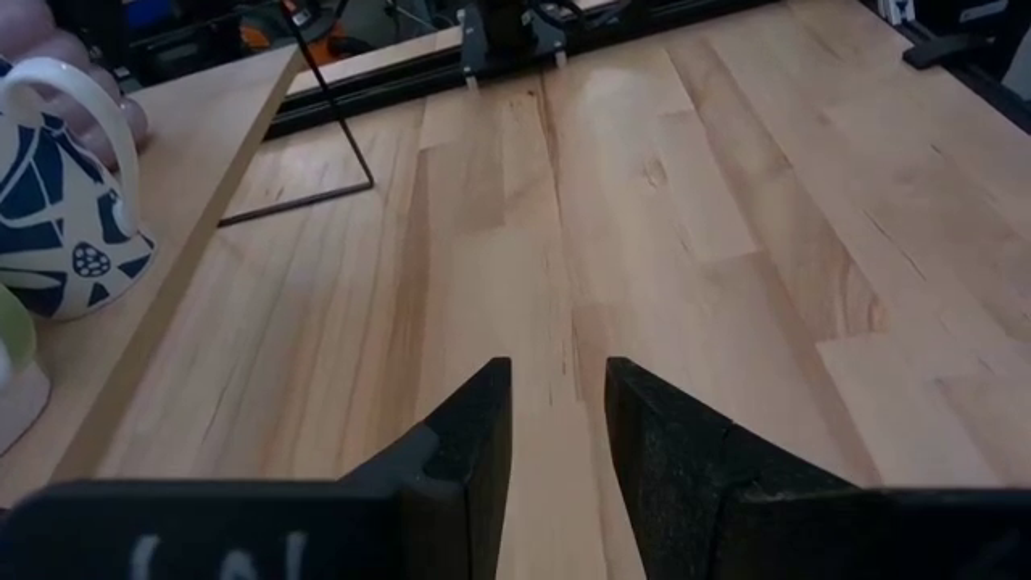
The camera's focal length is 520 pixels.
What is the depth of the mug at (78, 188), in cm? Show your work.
Actual span ≈ 11.2 cm
Opposite edges: (78, 70), (78, 316)
Span in pixels = 316 - 70 = 246 px
Depth = focal length * actual span / span in pixels = 520 * 11.2 / 246 = 23.7 cm
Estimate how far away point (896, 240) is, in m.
0.335
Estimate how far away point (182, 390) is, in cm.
41.0
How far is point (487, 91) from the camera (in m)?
0.603
